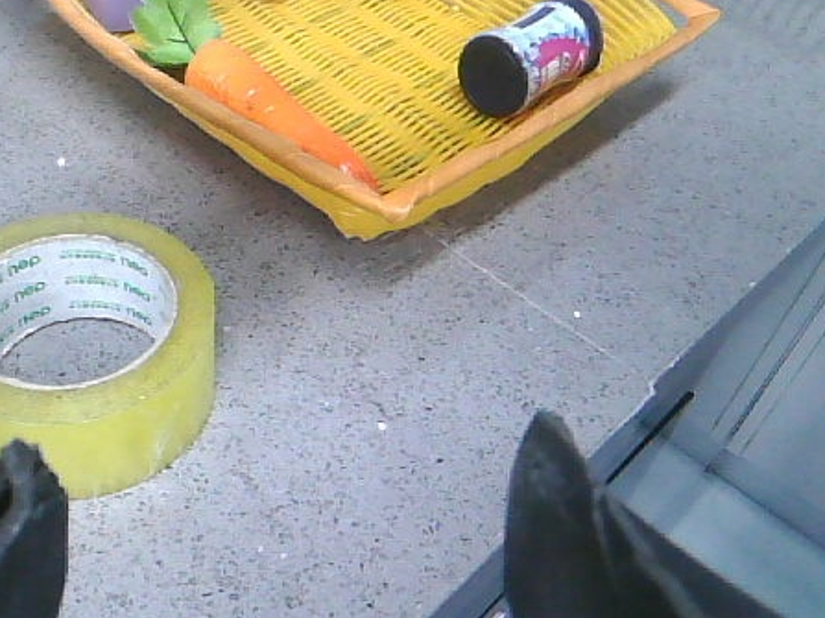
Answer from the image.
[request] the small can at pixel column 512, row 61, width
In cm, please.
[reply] 4.0 cm
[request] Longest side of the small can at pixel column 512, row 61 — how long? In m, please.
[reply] 0.088 m
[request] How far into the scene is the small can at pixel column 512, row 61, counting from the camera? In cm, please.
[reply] 48.9 cm
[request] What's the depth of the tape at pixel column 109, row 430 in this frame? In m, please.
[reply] 0.319 m
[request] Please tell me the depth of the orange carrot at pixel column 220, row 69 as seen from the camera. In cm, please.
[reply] 47.2 cm
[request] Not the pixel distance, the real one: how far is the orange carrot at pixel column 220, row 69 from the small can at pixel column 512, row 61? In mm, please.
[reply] 156 mm
